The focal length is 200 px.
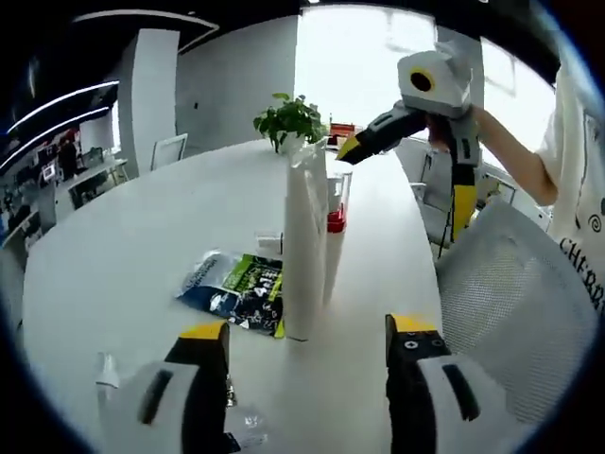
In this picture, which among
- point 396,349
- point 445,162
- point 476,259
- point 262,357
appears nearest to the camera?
point 396,349

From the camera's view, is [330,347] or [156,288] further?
[156,288]

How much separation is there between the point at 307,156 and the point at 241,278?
0.22 metres

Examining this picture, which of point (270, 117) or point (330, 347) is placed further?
point (270, 117)

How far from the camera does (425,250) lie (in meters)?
0.34

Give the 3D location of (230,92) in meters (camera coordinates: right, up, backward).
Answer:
(-1.108, 1.953, -2.268)

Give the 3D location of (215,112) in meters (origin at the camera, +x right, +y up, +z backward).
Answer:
(-1.400, 1.755, -2.464)

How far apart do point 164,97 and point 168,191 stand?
8.376 ft

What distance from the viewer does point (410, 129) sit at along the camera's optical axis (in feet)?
0.64

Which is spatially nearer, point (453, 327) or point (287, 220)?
point (287, 220)

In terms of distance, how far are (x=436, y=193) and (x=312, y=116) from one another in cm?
118.2

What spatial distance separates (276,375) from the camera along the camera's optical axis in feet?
0.50

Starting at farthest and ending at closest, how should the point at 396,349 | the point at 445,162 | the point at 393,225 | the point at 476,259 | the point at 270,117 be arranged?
the point at 445,162
the point at 270,117
the point at 393,225
the point at 476,259
the point at 396,349

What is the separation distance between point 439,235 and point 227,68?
129.68 inches

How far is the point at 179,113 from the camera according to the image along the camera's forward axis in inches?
100.64

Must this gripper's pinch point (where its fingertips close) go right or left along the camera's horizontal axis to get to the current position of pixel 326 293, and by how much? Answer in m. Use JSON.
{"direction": "right", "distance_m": 0.023}

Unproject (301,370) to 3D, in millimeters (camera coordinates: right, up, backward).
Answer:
(-5, -141, -159)

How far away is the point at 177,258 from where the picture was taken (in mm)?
279

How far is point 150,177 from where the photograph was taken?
0.68 m

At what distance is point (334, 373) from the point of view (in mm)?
157

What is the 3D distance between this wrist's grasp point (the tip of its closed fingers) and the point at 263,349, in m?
0.10

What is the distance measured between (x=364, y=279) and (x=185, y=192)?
0.54 metres

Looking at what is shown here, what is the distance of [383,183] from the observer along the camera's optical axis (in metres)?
0.68

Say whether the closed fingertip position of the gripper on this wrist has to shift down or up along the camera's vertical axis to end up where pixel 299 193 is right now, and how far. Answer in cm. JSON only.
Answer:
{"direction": "up", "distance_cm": 6.4}

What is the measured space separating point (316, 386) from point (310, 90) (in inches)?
105.65

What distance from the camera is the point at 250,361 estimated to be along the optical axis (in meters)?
0.16

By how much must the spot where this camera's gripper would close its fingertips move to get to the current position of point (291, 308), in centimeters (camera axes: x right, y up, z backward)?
(-0.8, -0.7, -0.8)
